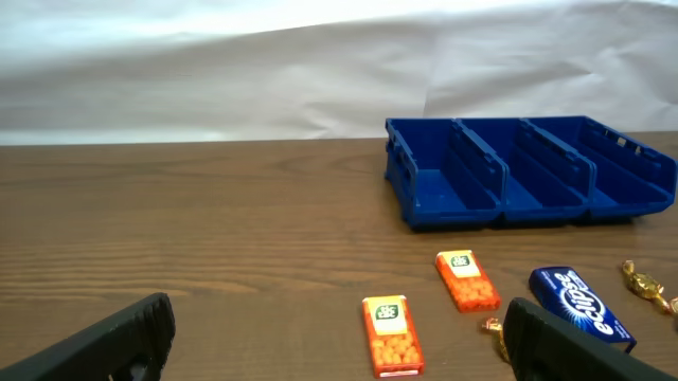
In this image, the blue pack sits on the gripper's right.
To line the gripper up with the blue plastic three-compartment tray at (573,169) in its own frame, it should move 257 millimeters right and 77 millimeters down.
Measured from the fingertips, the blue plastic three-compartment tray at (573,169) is 406 millimeters away.
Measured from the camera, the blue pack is 285 millimeters away.
